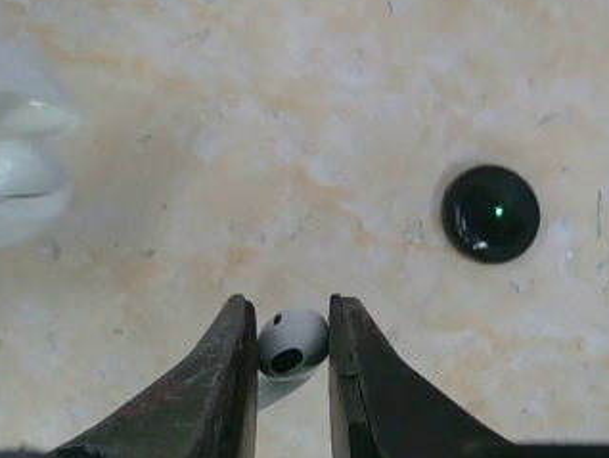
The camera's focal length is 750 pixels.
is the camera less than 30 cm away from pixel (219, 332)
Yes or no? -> yes
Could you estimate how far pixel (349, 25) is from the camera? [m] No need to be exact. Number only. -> 0.38
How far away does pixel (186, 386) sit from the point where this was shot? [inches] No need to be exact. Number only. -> 4
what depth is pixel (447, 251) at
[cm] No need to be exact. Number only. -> 37
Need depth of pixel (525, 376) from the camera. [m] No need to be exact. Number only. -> 0.37
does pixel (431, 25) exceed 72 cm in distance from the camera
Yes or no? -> no
